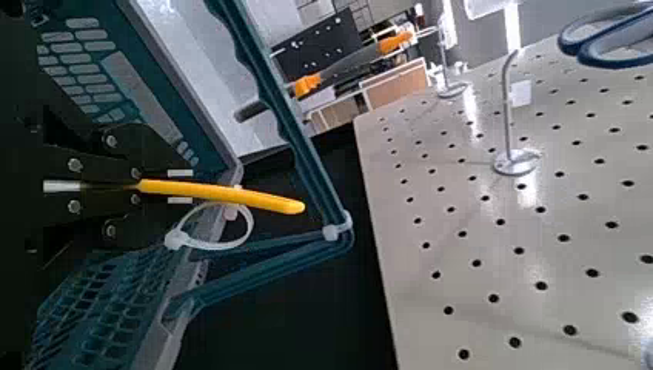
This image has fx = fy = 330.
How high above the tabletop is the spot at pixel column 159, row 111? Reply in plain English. Measured up from the tabletop, the spot at pixel column 159, row 111 is at 15.6 cm.
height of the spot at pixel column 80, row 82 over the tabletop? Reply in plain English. The spot at pixel column 80, row 82 is 20.5 cm above the tabletop.
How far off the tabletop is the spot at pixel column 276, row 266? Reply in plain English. The spot at pixel column 276, row 266 is 7.9 cm above the tabletop.
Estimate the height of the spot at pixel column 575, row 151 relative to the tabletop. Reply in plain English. The spot at pixel column 575, row 151 is 0.0 cm above the tabletop.
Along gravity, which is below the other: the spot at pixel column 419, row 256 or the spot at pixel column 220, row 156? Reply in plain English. The one that's lower is the spot at pixel column 419, row 256.
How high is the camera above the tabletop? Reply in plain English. The camera is 21.0 cm above the tabletop.
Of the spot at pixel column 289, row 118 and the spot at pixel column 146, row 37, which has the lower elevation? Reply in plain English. The one that's lower is the spot at pixel column 289, row 118.
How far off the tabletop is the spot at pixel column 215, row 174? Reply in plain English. Measured up from the tabletop, the spot at pixel column 215, row 174 is at 8.1 cm.
